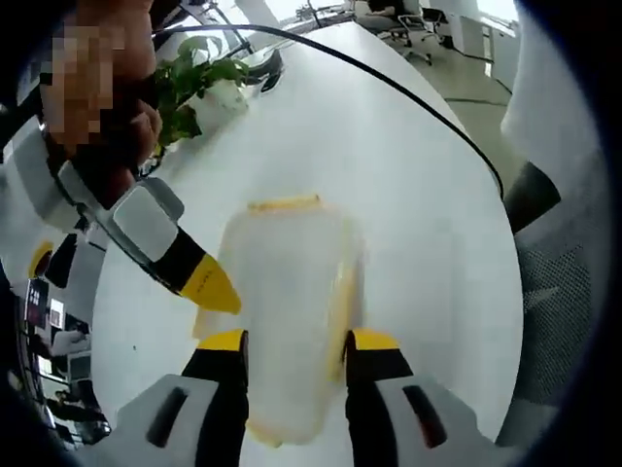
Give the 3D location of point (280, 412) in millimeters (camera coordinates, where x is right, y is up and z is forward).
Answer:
(-26, -180, 151)

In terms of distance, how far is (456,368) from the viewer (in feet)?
0.367

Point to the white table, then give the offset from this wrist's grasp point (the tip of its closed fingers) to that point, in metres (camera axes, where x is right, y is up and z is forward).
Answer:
[389, 176], offset (0.097, 0.117, 0.090)

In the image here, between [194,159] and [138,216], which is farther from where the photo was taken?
[194,159]

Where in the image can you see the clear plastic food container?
[288, 321]

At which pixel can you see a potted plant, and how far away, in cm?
(198,83), 33.6 cm

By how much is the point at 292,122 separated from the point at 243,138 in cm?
11.6

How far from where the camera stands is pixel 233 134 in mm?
419

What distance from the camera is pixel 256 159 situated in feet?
1.083

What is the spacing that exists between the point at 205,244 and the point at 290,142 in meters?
0.210

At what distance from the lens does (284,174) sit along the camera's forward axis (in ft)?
0.927

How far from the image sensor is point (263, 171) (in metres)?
0.305

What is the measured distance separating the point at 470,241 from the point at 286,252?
19.5 cm

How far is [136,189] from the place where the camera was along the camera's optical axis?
0.198 ft

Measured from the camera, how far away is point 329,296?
0.614ft

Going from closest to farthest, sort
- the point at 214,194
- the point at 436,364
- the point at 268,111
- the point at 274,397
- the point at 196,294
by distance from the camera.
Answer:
the point at 196,294 < the point at 436,364 < the point at 274,397 < the point at 214,194 < the point at 268,111

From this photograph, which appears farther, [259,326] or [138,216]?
[259,326]

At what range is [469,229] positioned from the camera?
0.154 m

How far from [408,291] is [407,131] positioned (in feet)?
0.678

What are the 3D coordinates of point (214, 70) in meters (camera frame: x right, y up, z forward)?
(-0.218, 0.389, 0.332)
